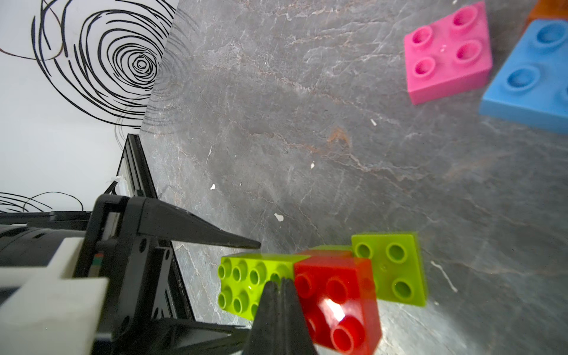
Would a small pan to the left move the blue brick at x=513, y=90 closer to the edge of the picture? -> Yes
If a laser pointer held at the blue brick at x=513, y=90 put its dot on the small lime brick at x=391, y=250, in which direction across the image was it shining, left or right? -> Left
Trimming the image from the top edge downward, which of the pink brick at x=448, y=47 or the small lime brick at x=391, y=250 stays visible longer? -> The small lime brick
